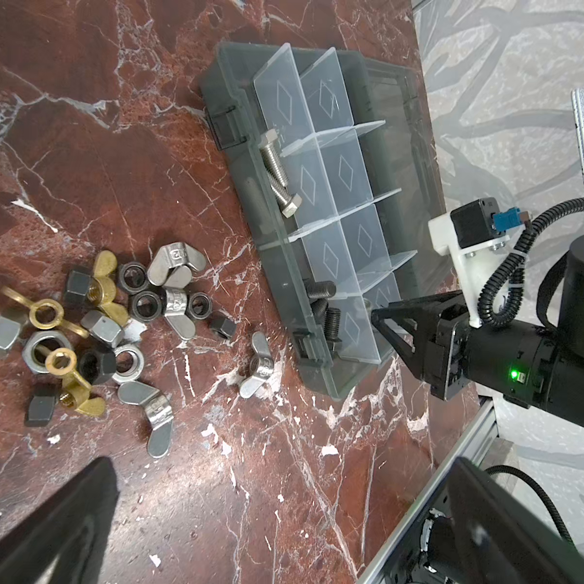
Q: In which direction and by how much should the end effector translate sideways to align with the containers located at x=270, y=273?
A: Left by 1.2cm
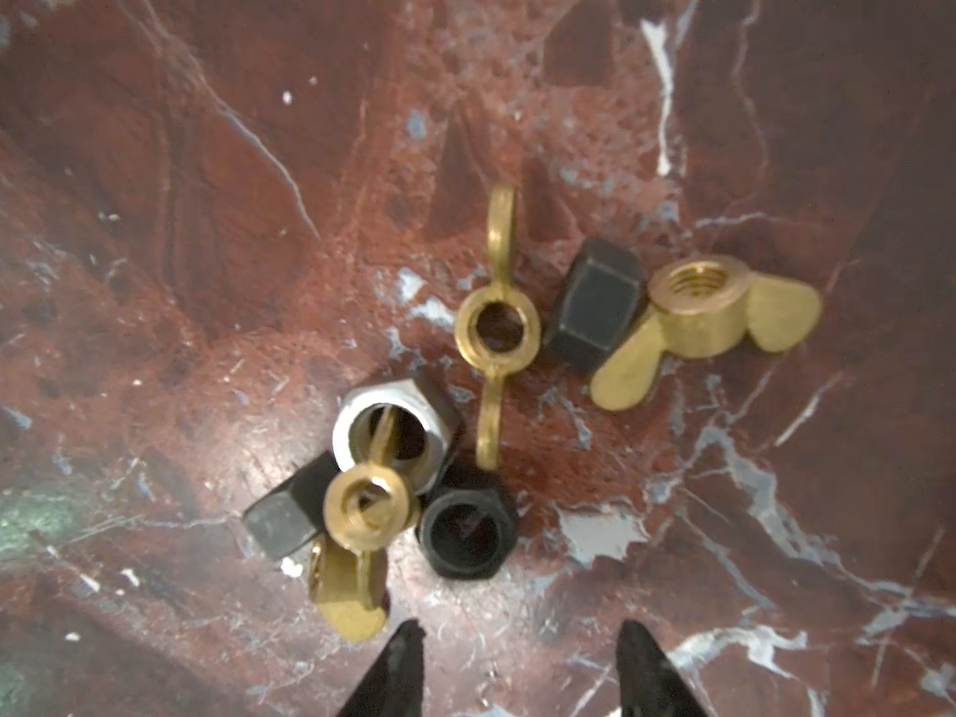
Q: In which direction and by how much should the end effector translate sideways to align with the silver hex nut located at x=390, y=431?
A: Left by 2.7cm
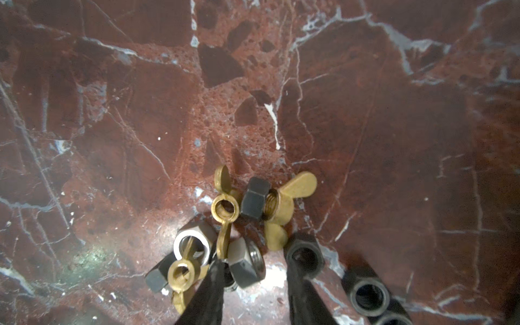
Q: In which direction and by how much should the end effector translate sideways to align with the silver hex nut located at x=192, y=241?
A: Left by 3.9cm
